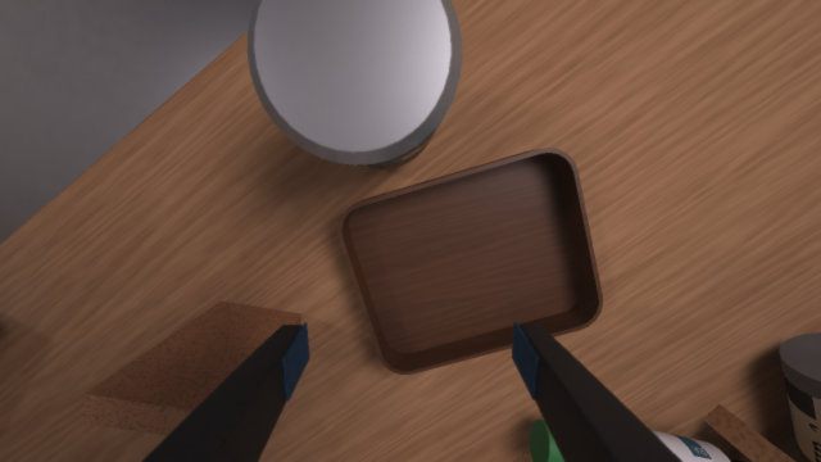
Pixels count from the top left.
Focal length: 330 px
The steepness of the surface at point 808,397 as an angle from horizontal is 87 degrees.
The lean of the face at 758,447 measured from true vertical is 0 degrees.
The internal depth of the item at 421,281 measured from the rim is 0.9 inches.
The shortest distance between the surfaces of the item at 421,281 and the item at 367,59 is 0.6 inches.
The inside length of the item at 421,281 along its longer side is 5.8 inches.
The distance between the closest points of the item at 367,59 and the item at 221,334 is 4.7 inches.
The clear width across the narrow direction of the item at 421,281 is 4.6 inches.
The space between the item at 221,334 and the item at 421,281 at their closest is 2.0 inches.
